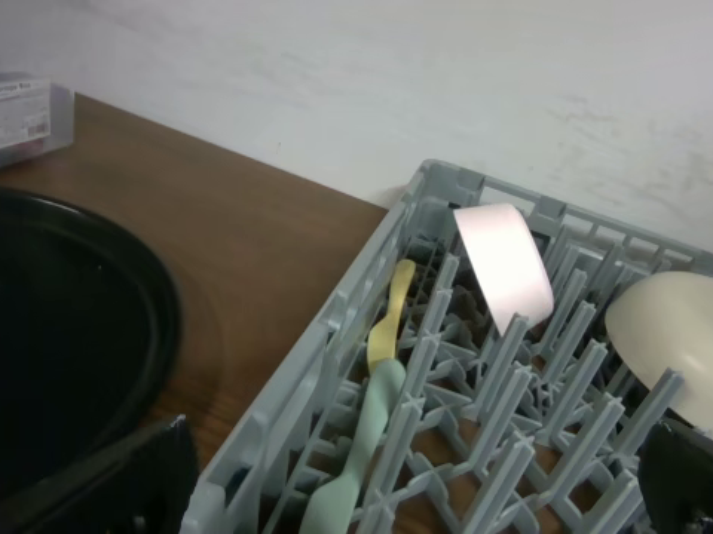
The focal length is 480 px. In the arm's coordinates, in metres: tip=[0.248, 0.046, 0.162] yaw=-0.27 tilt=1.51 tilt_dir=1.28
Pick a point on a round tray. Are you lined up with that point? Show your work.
Round tray: at (64, 303)
Spot straight below the gripper: below the picture
Offset right in the picture ≈ -0.211 m
Offset up in the picture ≈ 0.215 m
Picture right, in the arm's axes = (cos(yaw), sin(yaw)) = (cos(-0.27), sin(-0.27)) = (0.964, -0.267)
Picture up, in the arm's axes = (-sin(yaw), cos(yaw)) = (0.267, 0.964)
Move = offset right · picture right + offset up · picture up = -0.211 · (0.964, -0.267) + 0.215 · (0.267, 0.964) = (-0.146, 0.264) m
Target = tip + move = (0.248, 0.046) + (-0.146, 0.264) = (0.102, 0.310) m
Length of the move = √((-0.146)² + 0.264²) = 0.302 m
Lined up (within 0.02 m)? 0.302 ≥ 0.02, so no
